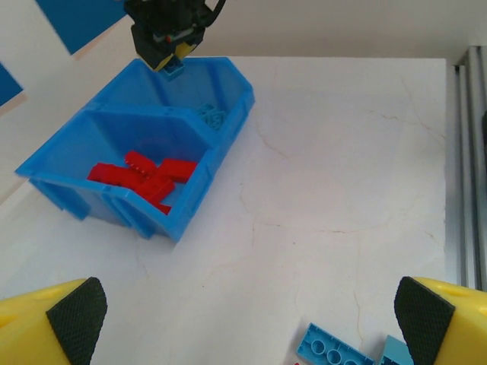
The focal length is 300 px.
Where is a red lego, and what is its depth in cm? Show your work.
Location: (179, 170)
Edge pixels: (175, 182), (178, 160)
Apparent span = sqrt((178 - 175)**2 + (182 - 160)**2) = 22 px
Real span ~ 3.7 cm
Depth = focal length * real span / apparent span = 300 * 3.7 / 22 = 50.5 cm
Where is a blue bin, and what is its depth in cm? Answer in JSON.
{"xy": [144, 113], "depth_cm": 44.2}
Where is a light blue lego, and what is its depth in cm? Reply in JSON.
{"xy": [320, 349], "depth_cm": 28.2}
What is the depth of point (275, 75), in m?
0.65
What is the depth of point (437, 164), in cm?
41.5
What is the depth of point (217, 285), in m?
0.36
